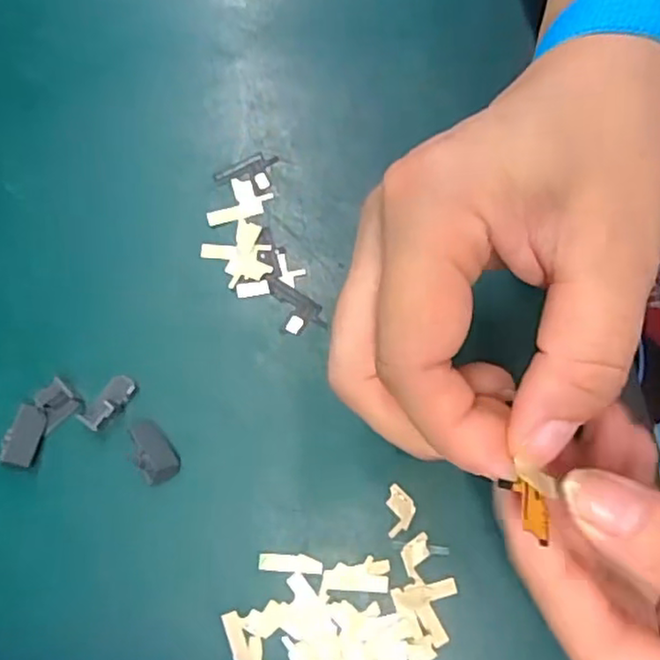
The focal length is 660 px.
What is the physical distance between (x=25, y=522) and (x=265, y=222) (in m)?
0.141

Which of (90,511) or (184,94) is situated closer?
(90,511)

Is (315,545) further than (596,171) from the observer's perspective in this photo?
Yes

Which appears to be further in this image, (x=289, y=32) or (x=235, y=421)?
(x=289, y=32)

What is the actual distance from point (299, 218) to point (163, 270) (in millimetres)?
57

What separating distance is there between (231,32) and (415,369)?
0.203m

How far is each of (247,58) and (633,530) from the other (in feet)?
0.748

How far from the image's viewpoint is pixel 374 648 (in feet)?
0.725

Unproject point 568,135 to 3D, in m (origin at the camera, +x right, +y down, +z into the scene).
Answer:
(0.051, -0.041, 0.139)

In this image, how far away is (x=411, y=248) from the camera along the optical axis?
136mm

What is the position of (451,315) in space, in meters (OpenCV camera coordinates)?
(0.026, -0.003, 0.139)

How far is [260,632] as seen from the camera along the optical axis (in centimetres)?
22.3

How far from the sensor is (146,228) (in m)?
0.257

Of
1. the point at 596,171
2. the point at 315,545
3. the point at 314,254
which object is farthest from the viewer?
the point at 314,254

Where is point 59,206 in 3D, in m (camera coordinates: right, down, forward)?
(-0.107, -0.049, 0.260)

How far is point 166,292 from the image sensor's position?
0.824ft

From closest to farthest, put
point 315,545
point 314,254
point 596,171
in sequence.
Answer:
point 596,171
point 315,545
point 314,254

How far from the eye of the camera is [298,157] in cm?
26.4

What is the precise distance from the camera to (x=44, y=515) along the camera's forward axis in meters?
0.234

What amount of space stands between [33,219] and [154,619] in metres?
0.157

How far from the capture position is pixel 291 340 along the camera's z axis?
0.246m

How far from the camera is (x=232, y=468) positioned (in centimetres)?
23.4

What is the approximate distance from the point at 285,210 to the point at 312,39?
3.08 inches
